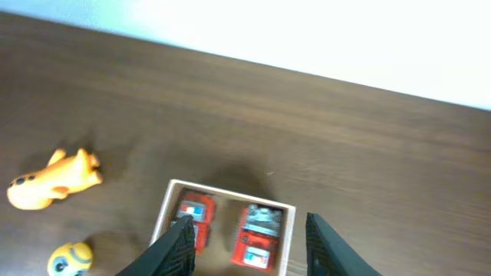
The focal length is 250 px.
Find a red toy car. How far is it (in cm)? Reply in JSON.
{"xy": [258, 237], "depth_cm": 38.5}
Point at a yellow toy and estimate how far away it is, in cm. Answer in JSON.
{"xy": [70, 260], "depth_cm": 38.2}
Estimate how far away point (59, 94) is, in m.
0.536
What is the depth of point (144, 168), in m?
0.484
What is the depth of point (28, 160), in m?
0.487
